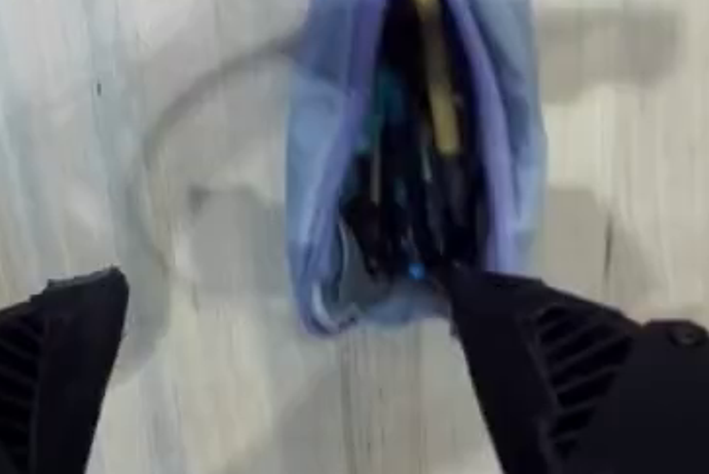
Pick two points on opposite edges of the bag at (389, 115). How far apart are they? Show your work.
True span ≈ 8.7 cm
Edges: (289, 115), (538, 115)
Span in the image = 538 − 289 = 249 px
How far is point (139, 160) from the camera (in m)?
0.366
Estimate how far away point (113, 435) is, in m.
0.418
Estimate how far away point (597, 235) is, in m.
0.345
